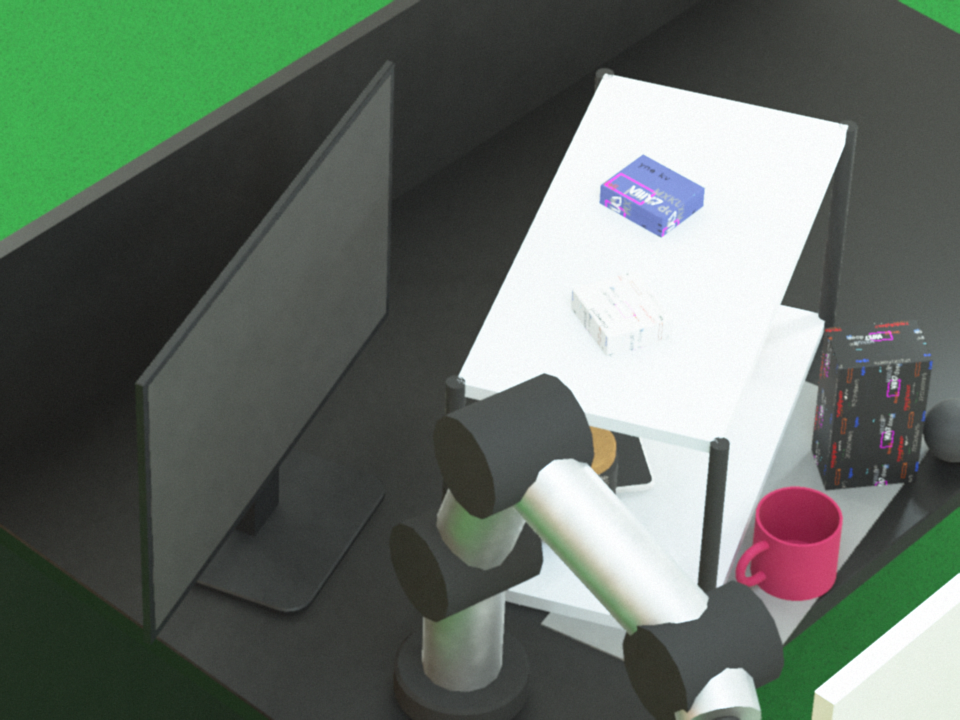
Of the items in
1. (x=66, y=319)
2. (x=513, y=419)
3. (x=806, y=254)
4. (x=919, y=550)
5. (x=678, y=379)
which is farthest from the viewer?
(x=919, y=550)

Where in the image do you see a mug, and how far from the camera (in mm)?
(793, 544), 4110 mm

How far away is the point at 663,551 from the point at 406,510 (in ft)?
1.768

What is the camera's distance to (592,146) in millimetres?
4256

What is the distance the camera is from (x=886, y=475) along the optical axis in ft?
14.047

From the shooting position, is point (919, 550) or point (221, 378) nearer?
point (221, 378)

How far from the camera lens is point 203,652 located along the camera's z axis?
4.082 m

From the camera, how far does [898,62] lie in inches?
190.56

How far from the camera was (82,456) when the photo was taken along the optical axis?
14.074 feet

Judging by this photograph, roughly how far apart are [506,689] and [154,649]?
1.198 feet

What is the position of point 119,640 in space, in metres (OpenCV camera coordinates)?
(-0.403, 0.314, 4.627)

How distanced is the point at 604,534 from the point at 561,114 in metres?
1.103

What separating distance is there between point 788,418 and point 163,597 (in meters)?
0.755

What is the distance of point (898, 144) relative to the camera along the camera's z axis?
4724mm

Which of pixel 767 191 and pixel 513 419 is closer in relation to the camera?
pixel 513 419

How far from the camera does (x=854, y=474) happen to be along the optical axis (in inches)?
168.21

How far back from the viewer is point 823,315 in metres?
4.455

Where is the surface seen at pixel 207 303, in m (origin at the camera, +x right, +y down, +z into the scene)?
(-0.253, -0.053, 3.846)
